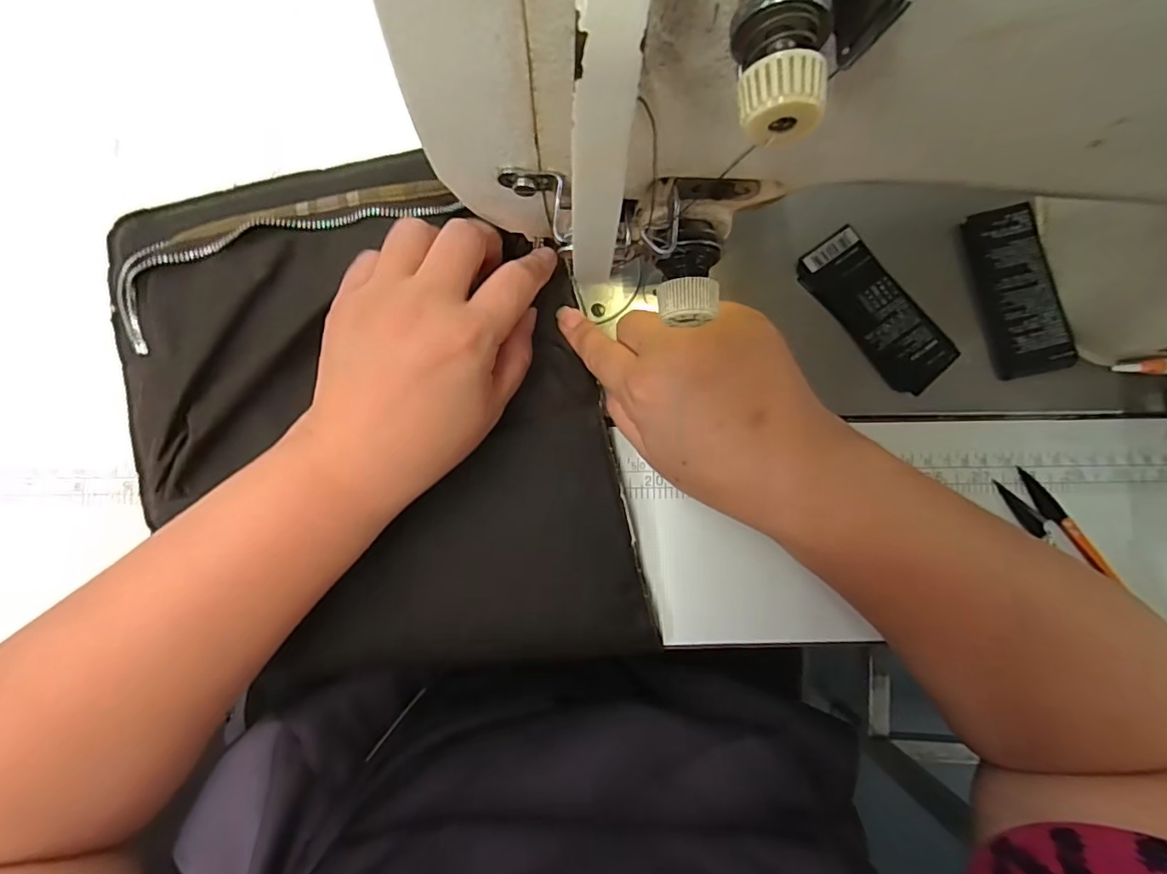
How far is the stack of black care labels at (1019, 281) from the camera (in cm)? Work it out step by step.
Edges: (995, 209), (1040, 374)
Actual size ≈ 9.4 cm
Apparent size = √((1040 - 995)² + (374 - 209)²) = 171 px
Focal length ≈ 550 px
Depth = focal length × actual size / apparent size = 550 × 9.4 / 171 = 30.2 cm
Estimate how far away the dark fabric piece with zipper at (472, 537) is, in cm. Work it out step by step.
Edges: (310, 170), (431, 663)
Actual size ≈ 27.7 cm
Apparent size = √((431 - 310)² + (663 - 170)²) = 508 px
Depth = focal length × actual size / apparent size = 550 × 27.7 / 508 = 30.0 cm
